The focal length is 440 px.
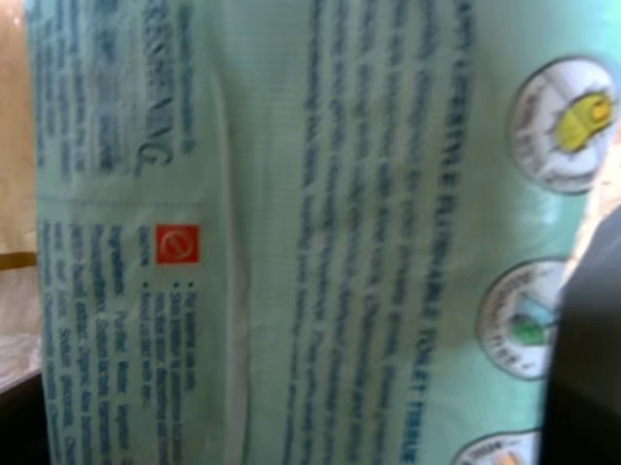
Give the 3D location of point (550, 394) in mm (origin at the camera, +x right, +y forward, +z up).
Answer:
(43, 79, -29)

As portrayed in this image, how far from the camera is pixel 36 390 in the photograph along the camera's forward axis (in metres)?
0.068

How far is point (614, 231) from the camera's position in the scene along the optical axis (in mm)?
87

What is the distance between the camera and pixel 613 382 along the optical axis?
93 millimetres

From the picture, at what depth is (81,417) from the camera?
0.059 metres

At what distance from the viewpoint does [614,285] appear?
3.52 inches

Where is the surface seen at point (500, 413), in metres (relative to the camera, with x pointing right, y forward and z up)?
(0.024, 0.056, -0.023)

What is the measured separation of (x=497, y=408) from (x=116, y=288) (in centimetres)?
5.0

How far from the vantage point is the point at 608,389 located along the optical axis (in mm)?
94

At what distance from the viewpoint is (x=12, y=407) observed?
6.8 cm

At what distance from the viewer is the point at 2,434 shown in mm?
67

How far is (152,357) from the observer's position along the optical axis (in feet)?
0.187

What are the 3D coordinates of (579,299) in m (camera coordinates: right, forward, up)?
(0.055, 0.092, -0.014)
